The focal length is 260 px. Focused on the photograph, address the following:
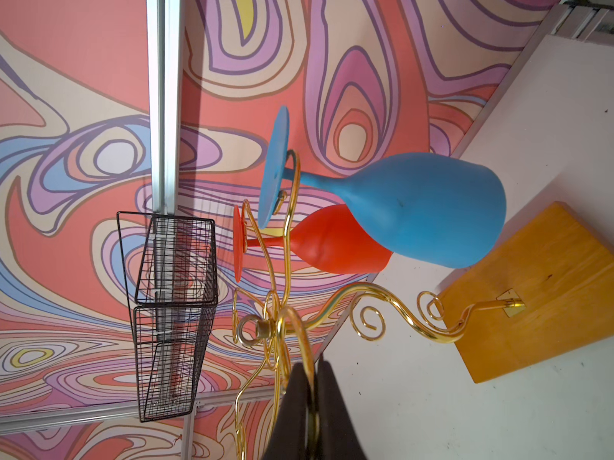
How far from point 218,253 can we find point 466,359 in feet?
1.512

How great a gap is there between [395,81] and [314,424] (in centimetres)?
41.3

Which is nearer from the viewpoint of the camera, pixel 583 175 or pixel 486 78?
pixel 583 175

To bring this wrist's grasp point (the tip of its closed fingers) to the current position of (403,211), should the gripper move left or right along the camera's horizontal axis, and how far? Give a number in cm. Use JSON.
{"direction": "right", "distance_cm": 6.7}

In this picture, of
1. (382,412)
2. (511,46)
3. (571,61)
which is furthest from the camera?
(382,412)

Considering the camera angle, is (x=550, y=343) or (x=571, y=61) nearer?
(x=550, y=343)

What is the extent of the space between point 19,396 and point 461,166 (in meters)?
1.133

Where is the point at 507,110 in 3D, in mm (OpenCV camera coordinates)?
(288, -161, 369)

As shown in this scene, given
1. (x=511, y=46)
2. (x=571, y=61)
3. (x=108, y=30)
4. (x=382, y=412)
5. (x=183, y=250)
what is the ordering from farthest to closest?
(x=382, y=412), (x=183, y=250), (x=511, y=46), (x=571, y=61), (x=108, y=30)

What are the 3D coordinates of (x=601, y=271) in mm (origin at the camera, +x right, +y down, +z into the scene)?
(291, 38, 254)

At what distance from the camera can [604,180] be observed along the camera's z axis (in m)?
0.272

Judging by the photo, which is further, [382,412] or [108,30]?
[382,412]

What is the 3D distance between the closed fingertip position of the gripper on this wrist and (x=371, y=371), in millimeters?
576

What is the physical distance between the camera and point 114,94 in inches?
12.62

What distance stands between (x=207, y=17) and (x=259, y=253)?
1.237 feet

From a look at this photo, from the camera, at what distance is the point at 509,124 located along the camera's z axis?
14.37 inches

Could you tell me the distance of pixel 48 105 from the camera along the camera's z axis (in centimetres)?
31.5

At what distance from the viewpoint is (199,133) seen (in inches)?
14.61

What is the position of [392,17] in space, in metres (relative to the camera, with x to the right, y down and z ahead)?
(0.107, -0.250, 0.323)

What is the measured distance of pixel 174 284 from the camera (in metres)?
0.538

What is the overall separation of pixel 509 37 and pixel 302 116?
30.9 centimetres

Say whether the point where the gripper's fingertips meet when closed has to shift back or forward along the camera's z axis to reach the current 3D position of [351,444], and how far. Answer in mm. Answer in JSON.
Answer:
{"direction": "back", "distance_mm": 35}

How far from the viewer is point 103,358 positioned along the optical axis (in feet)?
2.237

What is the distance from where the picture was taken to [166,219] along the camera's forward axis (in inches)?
15.35

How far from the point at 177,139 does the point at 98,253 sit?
299 mm

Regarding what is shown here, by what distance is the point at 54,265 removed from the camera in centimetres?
47.1

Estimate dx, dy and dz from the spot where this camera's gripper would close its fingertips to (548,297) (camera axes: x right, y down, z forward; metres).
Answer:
(0.274, 0.021, 0.196)
